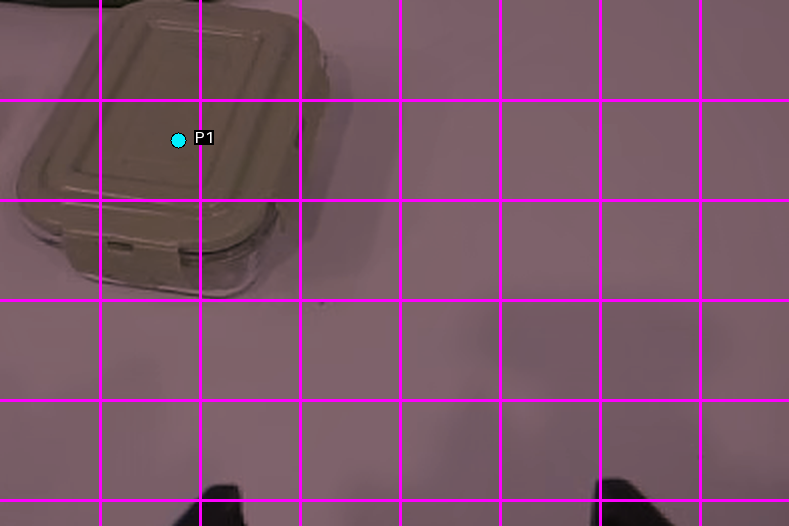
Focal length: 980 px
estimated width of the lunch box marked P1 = 0.108 m
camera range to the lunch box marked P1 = 0.401 m
